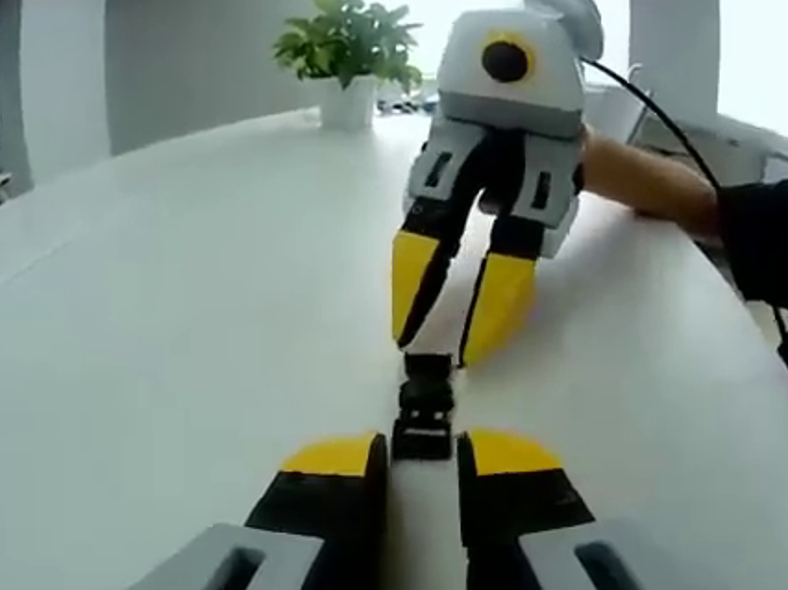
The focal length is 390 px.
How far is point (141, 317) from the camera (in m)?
0.196
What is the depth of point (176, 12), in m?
2.095
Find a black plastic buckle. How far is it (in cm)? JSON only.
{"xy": [420, 435], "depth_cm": 13.0}
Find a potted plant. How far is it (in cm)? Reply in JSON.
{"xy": [356, 45], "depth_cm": 79.3}
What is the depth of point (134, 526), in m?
0.084
